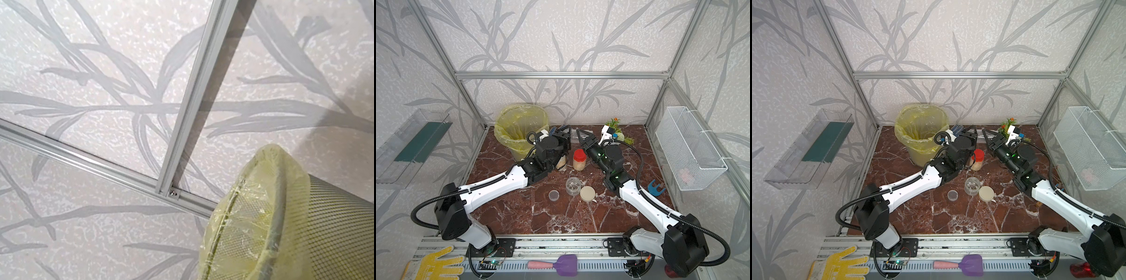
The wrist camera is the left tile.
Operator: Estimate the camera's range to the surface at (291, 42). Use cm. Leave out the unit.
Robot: 52.0
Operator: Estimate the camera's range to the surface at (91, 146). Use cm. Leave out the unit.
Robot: 85.6
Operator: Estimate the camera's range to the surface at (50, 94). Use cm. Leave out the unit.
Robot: 75.5
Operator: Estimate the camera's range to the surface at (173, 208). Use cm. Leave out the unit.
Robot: 88.3
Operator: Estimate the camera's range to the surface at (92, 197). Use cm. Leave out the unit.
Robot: 85.4
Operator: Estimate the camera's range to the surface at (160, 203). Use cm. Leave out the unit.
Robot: 88.2
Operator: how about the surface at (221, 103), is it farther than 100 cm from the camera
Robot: No.
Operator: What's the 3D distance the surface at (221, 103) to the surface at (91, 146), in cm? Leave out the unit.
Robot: 36.6
